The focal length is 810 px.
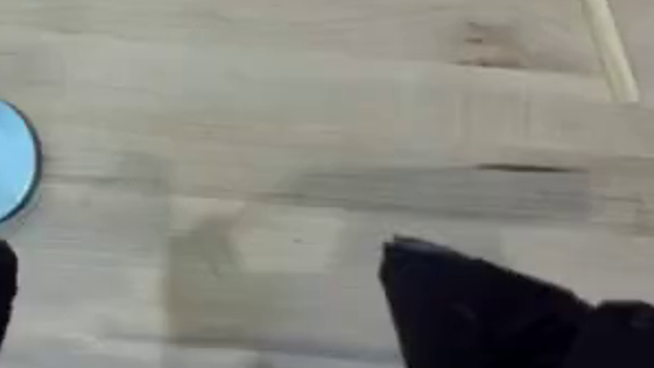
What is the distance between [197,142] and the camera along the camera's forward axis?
0.476 m

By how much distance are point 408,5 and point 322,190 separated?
121 mm

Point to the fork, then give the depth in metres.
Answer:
[595, 1], 0.508 metres

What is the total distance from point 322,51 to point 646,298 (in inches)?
9.42

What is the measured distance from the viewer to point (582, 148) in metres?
0.506

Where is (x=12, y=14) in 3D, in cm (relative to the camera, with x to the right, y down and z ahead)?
(-18.9, -10.3, 46.4)

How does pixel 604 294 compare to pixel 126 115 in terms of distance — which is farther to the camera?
pixel 604 294

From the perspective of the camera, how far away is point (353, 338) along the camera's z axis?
48.4 centimetres

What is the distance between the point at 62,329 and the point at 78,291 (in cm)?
2.4

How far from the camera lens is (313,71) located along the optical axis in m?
0.487

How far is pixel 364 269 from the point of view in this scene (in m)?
0.485

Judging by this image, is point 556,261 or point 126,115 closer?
point 126,115

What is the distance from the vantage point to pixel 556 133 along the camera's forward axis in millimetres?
504

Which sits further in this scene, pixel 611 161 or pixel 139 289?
pixel 611 161

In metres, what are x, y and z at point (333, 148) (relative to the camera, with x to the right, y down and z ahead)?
(0.003, -0.021, 0.487)

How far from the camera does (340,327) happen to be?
48.3 centimetres

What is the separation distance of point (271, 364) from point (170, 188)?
0.121 meters

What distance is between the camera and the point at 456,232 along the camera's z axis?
1.619ft
